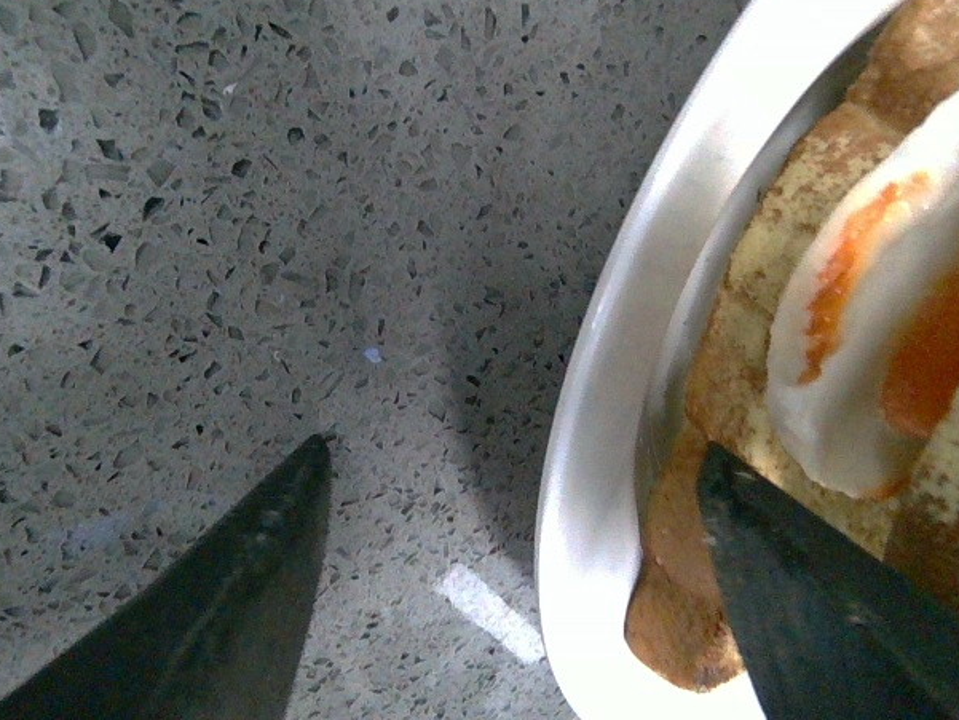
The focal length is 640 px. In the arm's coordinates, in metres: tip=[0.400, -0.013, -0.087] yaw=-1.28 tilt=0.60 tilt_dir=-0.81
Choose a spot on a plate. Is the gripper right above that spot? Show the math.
Plate: at (782, 66)
Where the gripper would land: (515, 461)
Gap right in the picture: about 0.018 m
Gap up in the picture: about 0.057 m
Picture right, in the arm's axes = (cos(yaw), sin(yaw)) = (cos(-1.28), sin(-1.28)) = (0.287, -0.958)
Picture up, in the arm's axes = (-sin(yaw), cos(yaw)) = (0.958, 0.287)
Move = gap right * picture right + gap up * picture up = 0.018 * (0.287, -0.958) + 0.057 * (0.958, 0.287) = (0.060, -0.001) m
Target = tip + move = (0.400, -0.013) + (0.060, -0.001) = (0.460, -0.014) m
Distance to move = sqrt(0.060^2 + (-0.001)^2) = 0.060 m
Lined up (within 0.02 m)? 0.060 >= 0.02, so no
